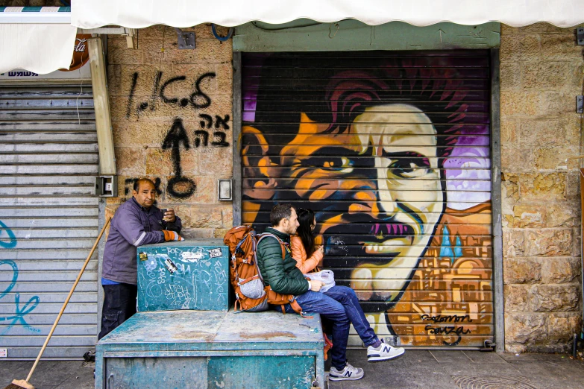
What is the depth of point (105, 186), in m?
5.082
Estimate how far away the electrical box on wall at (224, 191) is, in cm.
512.9
